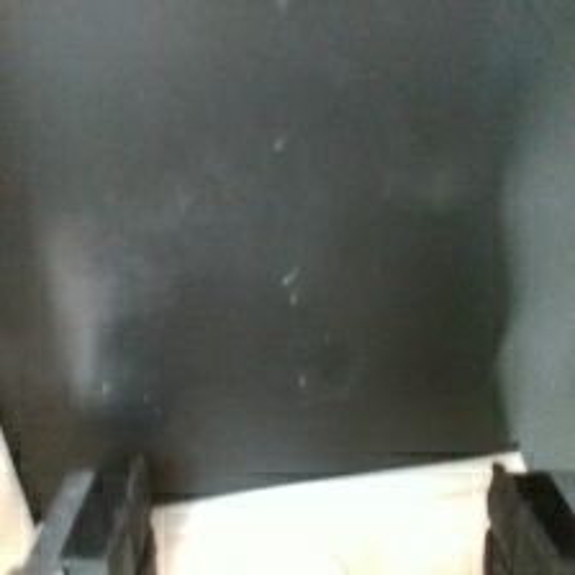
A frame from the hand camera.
Estimate how far from the lens the spot at (360, 216) is. (in centimeters)
7.1
What's the z-distance of the spot at (550, 147) from the camera? (in centimeters)
7.0
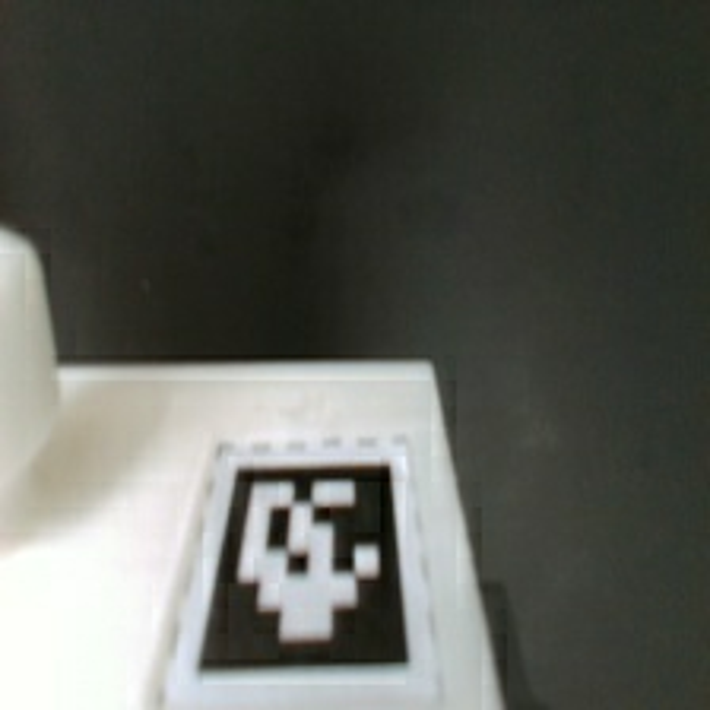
Estimate how far from the lens the spot at (388, 185) is. (in centimeters)
12.3
What's the z-distance of the spot at (641, 296) from the camera? (in centimeters)
13.2
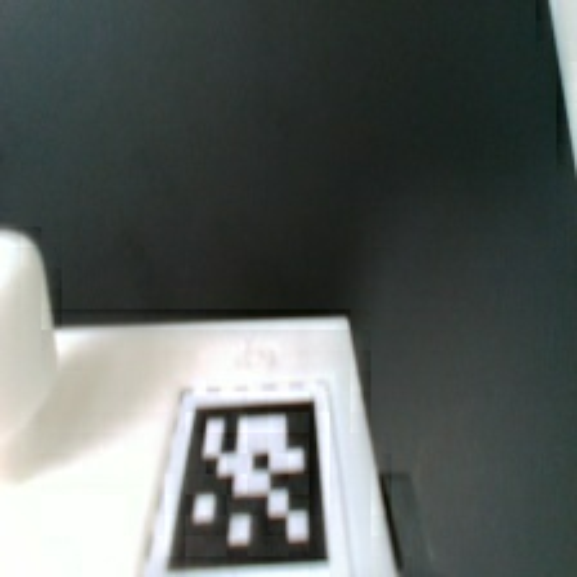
Estimate how far from the lens the spot at (235, 163) is. (in centimeters)
10.1
What's the z-distance of the spot at (428, 222) from the camera? (in centimeters)
10.4
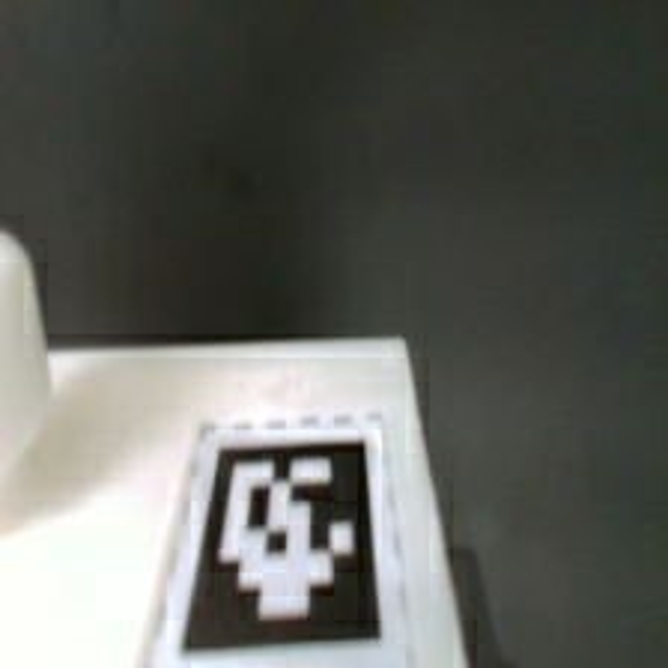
Estimate how far from the lens the spot at (511, 290) is. (in centimeters)
14.4
What's the z-distance of the spot at (61, 135) from the camera? (in centimeters)
12.7
